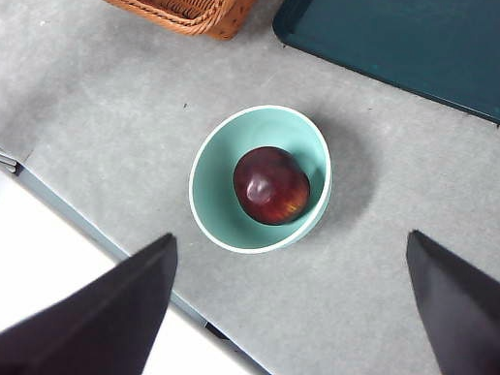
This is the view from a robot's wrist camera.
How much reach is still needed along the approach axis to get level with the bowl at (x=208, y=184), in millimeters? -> 236 millimeters.
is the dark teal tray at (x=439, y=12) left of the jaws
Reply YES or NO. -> NO.
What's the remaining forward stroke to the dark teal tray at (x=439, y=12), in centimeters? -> 30.5 centimeters.
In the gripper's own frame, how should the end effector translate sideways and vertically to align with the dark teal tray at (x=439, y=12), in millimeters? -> 132 millimeters right, 38 millimeters up.
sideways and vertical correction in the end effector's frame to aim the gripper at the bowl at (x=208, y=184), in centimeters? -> 7.3 centimeters left, 10.1 centimeters down.
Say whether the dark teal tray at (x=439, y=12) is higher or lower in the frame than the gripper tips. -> Higher.
